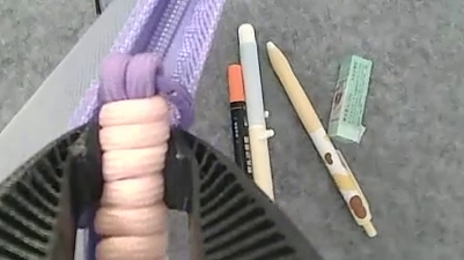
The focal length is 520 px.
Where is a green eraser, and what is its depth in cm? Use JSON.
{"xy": [351, 99], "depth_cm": 34.9}
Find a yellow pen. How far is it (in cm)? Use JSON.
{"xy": [316, 143], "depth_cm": 34.8}
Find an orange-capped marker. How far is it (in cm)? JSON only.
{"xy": [236, 114], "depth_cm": 34.1}
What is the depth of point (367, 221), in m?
0.338
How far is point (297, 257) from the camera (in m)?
0.088
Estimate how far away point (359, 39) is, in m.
0.374
